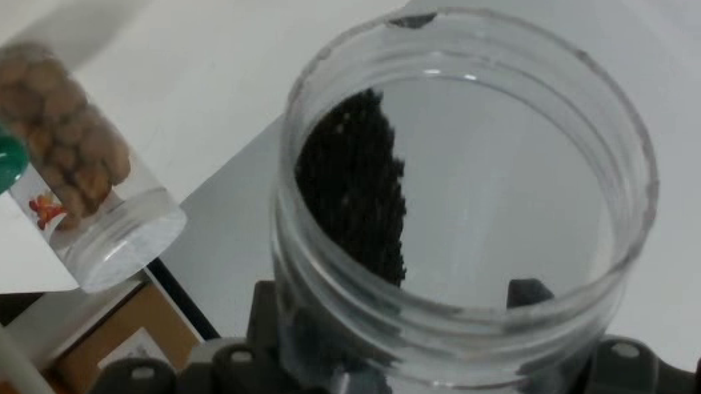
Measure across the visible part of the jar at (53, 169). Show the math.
Real size ~ 6.1 cm
Edges: (15, 199), (112, 125)
Apparent size = sqrt((112 - 15)**2 + (199 - 125)**2) = 122 px
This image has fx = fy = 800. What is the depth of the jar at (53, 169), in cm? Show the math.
Depth = focal length * real size / apparent size = 800 * 6.1 / 122 = 40.0 cm
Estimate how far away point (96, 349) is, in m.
1.379
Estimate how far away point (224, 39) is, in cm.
57.5
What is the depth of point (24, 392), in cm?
117.1
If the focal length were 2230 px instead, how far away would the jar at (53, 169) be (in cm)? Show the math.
Depth = focal length * real size / apparent size = 2230 * 6.1 / 122 = 111.5 cm
